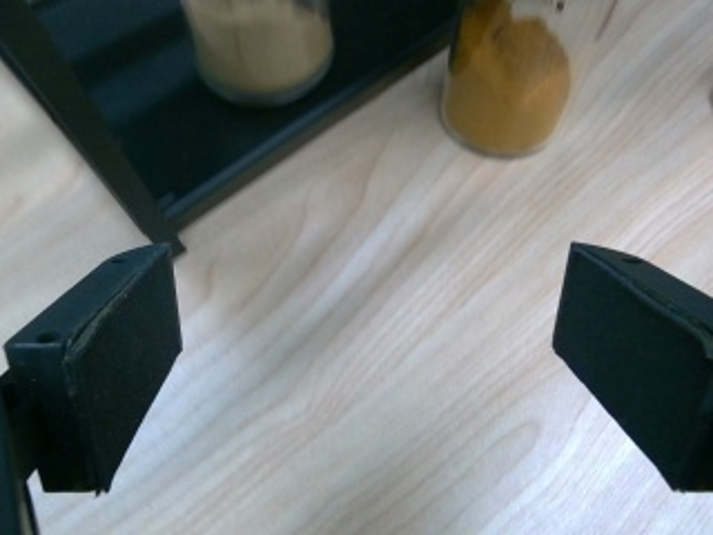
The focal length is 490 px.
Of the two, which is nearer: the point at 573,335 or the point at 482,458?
the point at 573,335

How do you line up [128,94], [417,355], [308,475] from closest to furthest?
[308,475]
[417,355]
[128,94]

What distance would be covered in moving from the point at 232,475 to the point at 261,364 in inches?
1.58

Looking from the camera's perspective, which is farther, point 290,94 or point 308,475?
point 290,94

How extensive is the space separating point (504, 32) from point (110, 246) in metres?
0.185

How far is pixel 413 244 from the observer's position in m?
0.208

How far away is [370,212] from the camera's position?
0.709 ft

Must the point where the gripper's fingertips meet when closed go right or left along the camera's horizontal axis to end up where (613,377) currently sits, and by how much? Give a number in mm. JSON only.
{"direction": "right", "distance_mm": 43}

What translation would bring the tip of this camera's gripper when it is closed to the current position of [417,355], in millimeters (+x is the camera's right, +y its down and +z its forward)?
(19, 31, 72)

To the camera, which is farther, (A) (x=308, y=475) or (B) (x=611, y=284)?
(A) (x=308, y=475)

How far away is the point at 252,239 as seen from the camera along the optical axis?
0.688 feet

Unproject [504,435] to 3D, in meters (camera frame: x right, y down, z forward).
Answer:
(0.051, 0.058, 0.170)

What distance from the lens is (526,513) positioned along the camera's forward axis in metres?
0.158

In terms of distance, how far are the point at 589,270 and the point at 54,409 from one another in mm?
94

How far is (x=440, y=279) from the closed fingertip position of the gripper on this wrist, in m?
0.092

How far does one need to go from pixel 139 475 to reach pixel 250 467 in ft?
0.128

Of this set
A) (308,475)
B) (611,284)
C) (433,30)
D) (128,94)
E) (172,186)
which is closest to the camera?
(611,284)

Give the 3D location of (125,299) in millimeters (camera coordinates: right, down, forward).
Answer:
(-39, 6, 80)

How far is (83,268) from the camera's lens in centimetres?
20.3

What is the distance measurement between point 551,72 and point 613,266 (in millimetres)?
129

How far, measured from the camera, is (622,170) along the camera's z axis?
0.746 feet

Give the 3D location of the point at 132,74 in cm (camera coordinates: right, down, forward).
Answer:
(-12.1, -10.4, 25.4)

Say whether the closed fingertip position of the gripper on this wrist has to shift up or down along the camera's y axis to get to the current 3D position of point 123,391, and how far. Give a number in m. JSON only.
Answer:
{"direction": "down", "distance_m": 0.019}

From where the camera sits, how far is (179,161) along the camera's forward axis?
0.223 meters

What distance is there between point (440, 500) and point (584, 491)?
0.048 metres

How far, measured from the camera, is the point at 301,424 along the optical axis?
17.2 centimetres

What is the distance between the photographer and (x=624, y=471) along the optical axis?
16.5 cm
